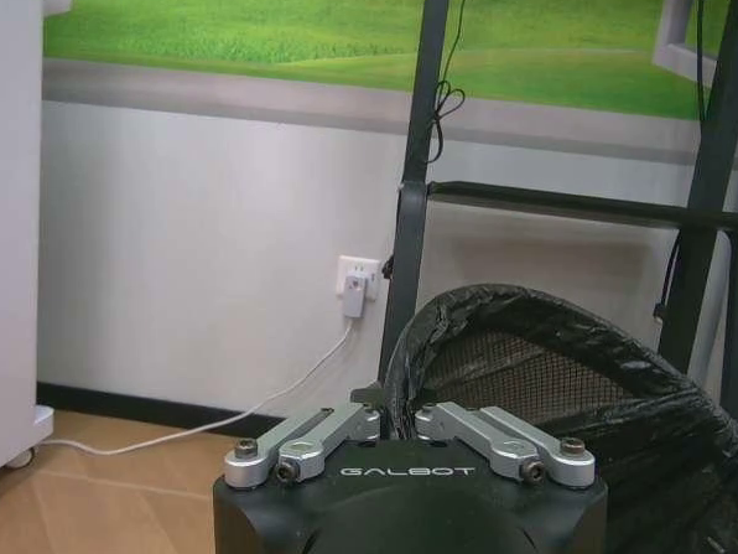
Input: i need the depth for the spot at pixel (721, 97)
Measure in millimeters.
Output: 822 millimeters
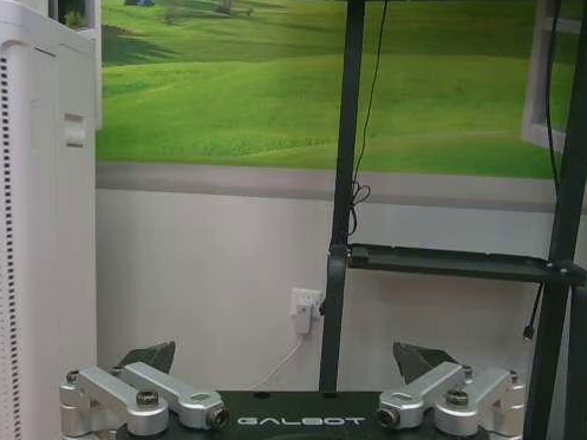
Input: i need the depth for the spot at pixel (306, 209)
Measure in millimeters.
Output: 1302 millimeters
